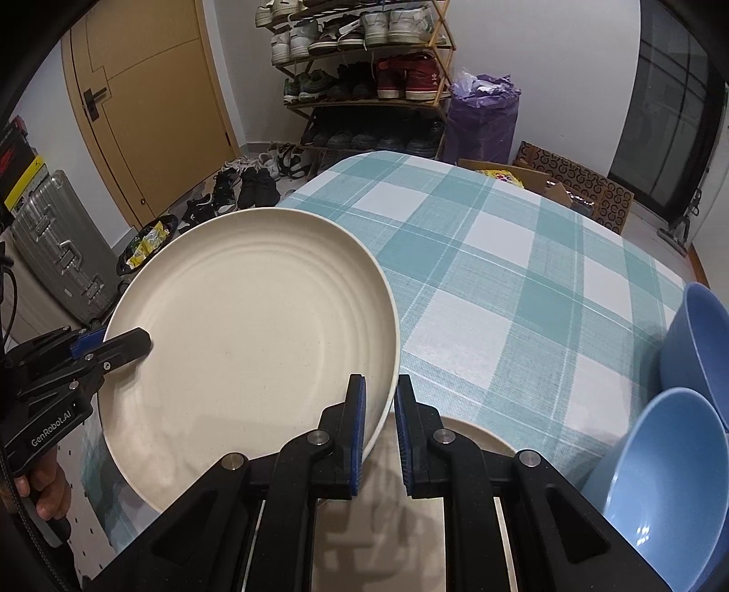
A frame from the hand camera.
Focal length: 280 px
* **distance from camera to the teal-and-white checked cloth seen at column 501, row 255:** 28 cm
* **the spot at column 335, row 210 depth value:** 34 cm
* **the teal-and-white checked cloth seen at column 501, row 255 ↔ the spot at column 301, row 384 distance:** 25 cm
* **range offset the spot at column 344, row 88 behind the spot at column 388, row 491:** 60 cm
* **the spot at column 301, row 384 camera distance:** 14 cm
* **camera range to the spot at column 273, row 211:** 17 cm
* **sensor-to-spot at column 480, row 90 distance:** 52 cm
